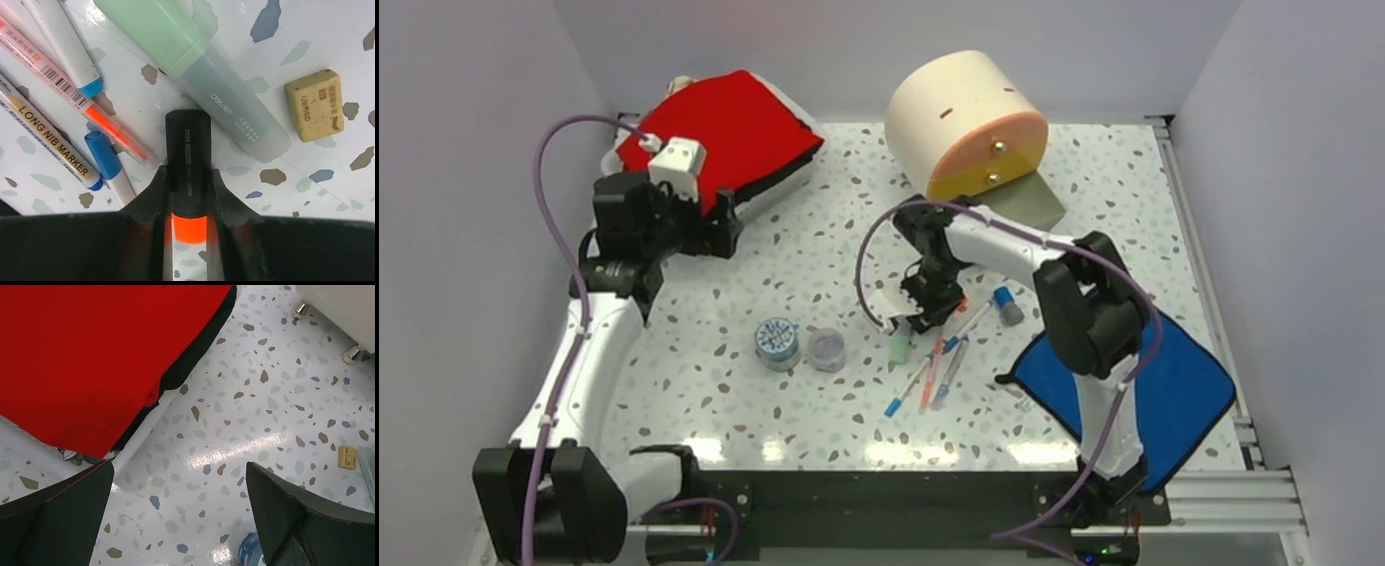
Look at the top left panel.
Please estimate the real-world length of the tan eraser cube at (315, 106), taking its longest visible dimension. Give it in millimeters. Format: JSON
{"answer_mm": 34}
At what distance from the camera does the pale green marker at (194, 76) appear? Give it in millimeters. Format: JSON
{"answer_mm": 102}
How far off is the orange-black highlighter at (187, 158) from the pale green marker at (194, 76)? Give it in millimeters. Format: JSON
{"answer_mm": 45}
